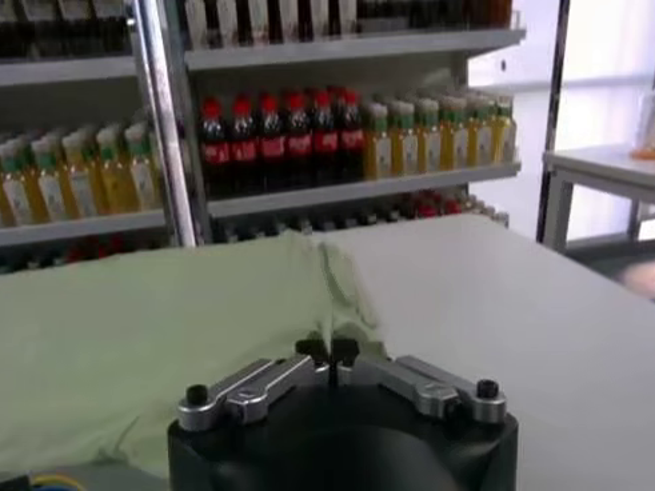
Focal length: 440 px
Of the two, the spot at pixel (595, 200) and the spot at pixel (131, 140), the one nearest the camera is the spot at pixel (131, 140).
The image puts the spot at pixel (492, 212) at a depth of one hundred thirty-six centimetres.
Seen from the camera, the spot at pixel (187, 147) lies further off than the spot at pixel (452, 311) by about sixty centimetres.
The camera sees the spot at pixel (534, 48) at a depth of one hundred seventy-one centimetres.
